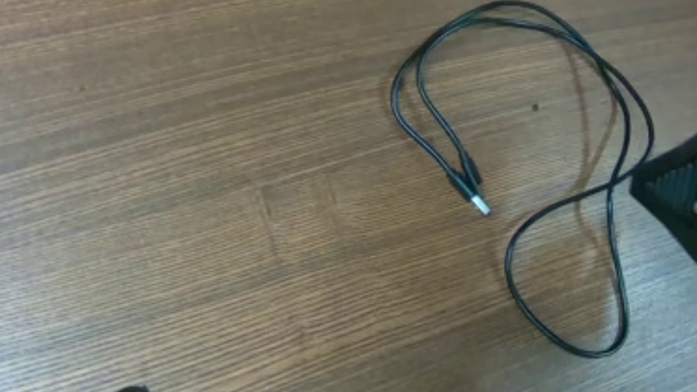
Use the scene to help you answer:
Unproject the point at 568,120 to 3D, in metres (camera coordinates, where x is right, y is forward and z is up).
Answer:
(0.142, 0.383, 0.049)

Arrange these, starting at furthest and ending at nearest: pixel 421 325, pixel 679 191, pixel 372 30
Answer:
pixel 372 30
pixel 421 325
pixel 679 191

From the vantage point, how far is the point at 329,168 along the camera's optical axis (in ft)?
1.11

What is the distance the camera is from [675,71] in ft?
1.36

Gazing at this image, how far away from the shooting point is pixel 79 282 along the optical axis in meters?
0.29

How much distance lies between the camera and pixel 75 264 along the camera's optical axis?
0.30m

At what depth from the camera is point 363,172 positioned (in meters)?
0.34

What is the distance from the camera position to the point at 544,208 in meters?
0.36

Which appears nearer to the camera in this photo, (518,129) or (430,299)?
(430,299)

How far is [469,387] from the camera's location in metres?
0.32

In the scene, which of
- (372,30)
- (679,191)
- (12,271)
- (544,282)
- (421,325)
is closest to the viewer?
(679,191)

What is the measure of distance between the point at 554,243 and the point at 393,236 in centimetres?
10.0

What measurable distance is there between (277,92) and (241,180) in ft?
0.18

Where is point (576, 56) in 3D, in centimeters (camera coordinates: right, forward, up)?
(15.3, 40.0, 9.3)

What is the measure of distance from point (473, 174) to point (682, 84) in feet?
0.60

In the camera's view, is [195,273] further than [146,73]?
No

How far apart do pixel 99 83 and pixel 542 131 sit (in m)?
0.26

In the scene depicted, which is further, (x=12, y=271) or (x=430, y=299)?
(x=430, y=299)

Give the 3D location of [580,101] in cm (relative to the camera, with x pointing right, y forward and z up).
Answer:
(15.2, 39.0, 6.2)

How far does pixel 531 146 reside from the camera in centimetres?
37.1

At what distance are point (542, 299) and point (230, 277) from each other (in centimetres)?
17.5

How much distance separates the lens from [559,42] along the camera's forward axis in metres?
0.40

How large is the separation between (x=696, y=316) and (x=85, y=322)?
13.65 inches
